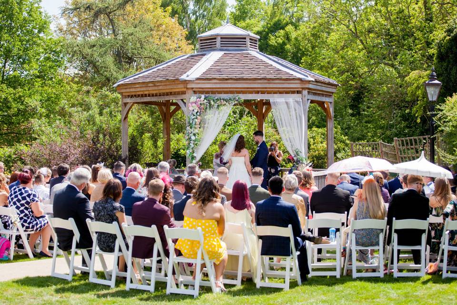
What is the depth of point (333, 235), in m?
7.938
